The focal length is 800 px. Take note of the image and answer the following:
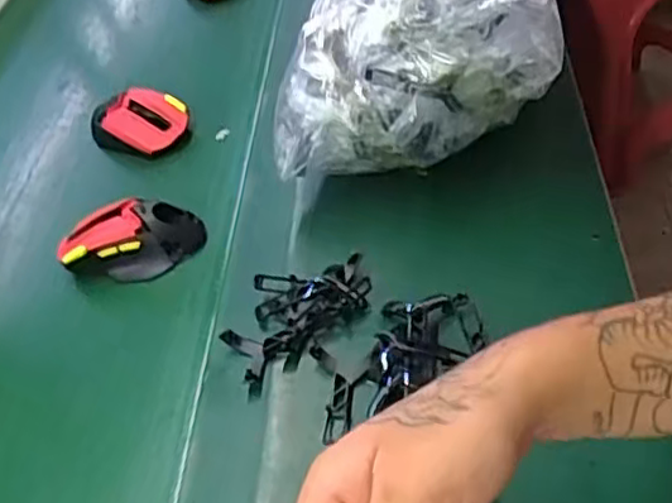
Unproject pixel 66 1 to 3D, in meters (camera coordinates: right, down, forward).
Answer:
(-0.349, -0.323, 1.044)

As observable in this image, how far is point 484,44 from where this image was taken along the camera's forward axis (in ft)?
1.77

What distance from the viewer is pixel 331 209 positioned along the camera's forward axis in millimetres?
659

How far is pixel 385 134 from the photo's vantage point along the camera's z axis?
0.59m

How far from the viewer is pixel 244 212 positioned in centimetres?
65.8

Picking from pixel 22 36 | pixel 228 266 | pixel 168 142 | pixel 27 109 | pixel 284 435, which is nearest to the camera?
pixel 284 435

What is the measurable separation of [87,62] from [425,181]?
482mm

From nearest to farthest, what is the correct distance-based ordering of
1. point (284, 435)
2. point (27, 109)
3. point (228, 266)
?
point (284, 435), point (228, 266), point (27, 109)

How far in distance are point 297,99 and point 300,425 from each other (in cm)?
24.3

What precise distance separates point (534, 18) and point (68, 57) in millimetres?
604

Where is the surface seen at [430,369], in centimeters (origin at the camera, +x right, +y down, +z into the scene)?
(6.0, 7.5, 50.7)

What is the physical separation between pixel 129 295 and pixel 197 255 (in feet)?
0.21

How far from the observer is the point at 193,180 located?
0.72 meters

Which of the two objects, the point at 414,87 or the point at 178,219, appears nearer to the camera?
the point at 414,87

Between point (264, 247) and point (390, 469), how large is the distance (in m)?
0.33

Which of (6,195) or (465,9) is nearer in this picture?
(465,9)

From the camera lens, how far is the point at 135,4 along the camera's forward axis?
970 millimetres

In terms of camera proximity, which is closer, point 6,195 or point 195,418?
point 195,418

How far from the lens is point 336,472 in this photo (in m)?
0.33

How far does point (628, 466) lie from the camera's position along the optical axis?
1.446ft

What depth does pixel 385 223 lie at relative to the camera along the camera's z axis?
25.86 inches

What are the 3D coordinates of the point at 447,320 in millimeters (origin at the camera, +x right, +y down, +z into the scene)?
(77, 47, 548)

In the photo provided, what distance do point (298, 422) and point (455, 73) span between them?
259 mm
